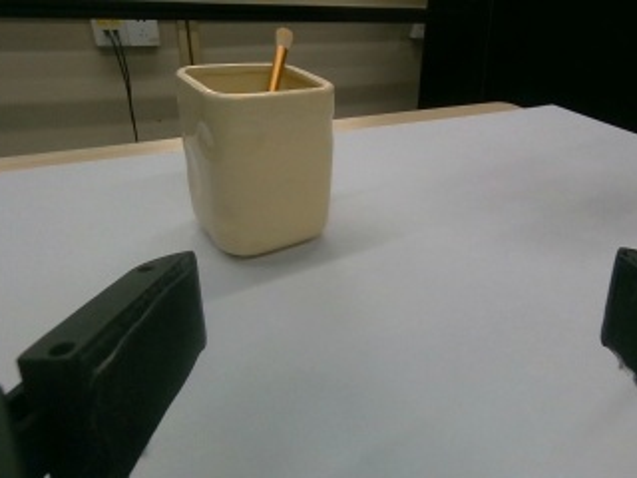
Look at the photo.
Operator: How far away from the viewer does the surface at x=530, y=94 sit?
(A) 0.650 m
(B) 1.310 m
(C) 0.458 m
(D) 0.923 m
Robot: B
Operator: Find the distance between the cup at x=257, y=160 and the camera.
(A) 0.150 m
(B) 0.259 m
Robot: B
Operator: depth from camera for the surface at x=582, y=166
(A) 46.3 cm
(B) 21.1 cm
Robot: A
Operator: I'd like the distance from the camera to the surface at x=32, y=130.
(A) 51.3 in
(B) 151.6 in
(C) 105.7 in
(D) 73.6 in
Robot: A
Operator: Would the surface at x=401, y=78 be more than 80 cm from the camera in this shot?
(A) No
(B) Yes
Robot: B
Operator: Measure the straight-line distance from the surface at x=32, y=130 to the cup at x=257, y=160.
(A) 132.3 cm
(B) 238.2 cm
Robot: A
